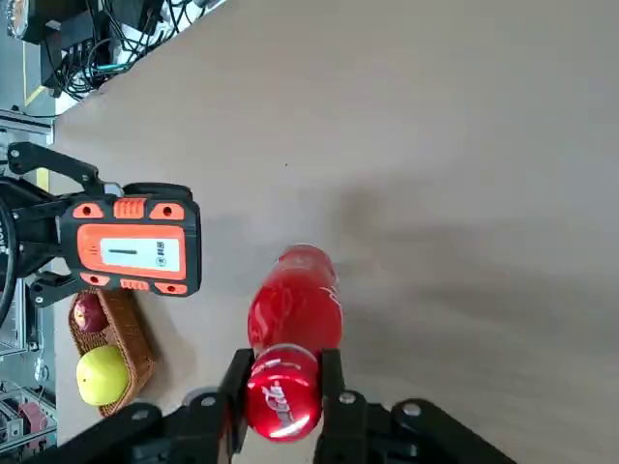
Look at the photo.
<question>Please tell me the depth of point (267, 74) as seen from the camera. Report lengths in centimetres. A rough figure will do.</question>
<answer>55 cm, roughly.</answer>
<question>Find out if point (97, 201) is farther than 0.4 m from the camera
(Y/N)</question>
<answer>N</answer>
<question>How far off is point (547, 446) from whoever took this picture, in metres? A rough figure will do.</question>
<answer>Depth: 0.33 m.</answer>
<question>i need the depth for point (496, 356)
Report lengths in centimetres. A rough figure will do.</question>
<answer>It's 36 cm away.</answer>
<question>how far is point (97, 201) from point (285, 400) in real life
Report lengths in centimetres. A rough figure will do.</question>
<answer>approx 19 cm</answer>
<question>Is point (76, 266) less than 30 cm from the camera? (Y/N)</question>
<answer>Y</answer>
